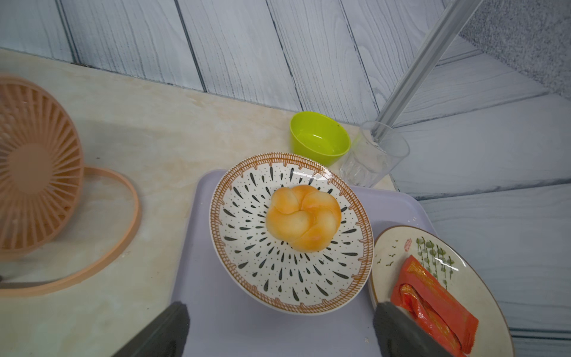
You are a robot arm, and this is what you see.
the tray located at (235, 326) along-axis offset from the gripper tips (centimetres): 5
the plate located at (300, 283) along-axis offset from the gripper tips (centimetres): 9
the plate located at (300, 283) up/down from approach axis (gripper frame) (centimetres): 10 down
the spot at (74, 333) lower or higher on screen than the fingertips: lower
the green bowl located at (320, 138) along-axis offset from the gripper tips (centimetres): 34
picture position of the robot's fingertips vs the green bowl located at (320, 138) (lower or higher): lower
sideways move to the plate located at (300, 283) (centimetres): 2 right
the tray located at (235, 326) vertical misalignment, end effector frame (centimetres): 11 down
